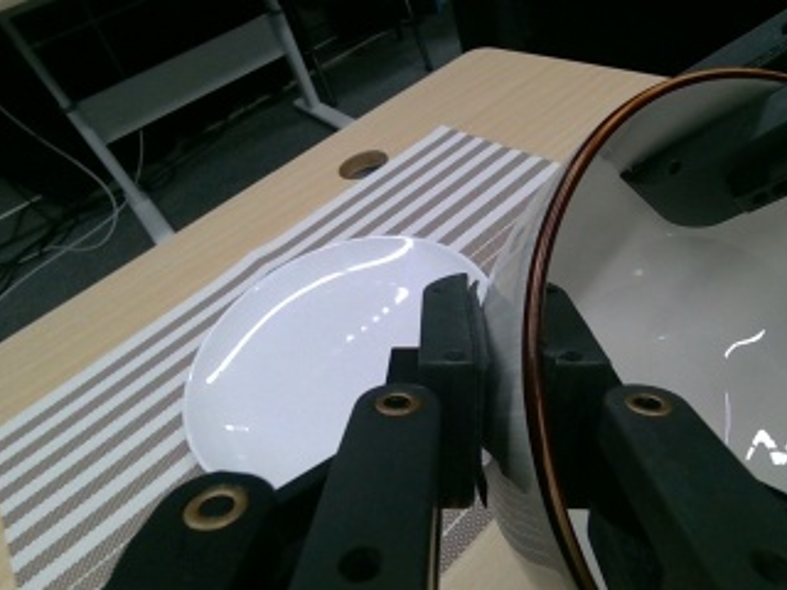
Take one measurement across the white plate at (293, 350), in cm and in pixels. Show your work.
Real size: about 19.8 cm
Opposite edges: (203, 466), (410, 239)
Apparent size = sqrt((410 - 203)^2 + (466 - 239)^2) = 307 px
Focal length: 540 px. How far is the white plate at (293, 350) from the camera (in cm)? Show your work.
Distance = focal length * real size / apparent size = 540 * 19.8 / 307 = 34.8 cm
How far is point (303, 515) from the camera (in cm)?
6.4
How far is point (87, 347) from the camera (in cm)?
41.4
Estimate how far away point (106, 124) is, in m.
1.70
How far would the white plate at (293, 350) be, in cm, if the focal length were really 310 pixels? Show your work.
Distance = focal length * real size / apparent size = 310 * 19.8 / 307 = 20.0 cm
